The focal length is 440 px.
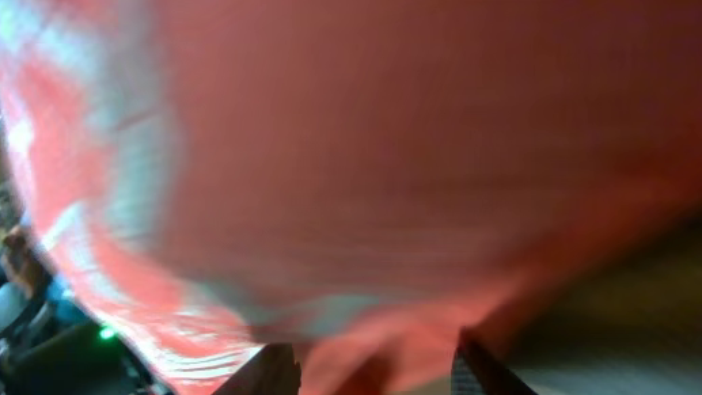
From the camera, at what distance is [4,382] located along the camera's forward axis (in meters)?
0.28

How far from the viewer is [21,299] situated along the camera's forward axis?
159.1cm

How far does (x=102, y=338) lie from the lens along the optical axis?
30.3cm

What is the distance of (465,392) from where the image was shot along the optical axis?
8.8 cm

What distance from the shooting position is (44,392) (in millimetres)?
283

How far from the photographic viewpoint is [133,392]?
0.30m

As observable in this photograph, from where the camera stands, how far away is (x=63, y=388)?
0.29 metres

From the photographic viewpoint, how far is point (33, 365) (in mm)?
286

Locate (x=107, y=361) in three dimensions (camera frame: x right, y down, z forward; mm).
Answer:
(-162, 110, 300)

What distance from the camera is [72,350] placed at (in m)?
0.29
